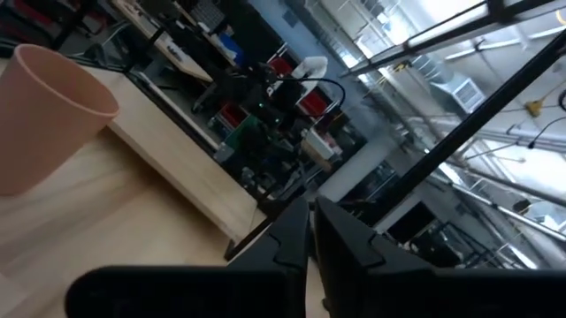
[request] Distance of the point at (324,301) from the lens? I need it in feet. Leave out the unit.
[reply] 2.1
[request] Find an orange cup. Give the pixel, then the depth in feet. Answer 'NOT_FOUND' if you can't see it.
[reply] (49,115), 0.8 ft
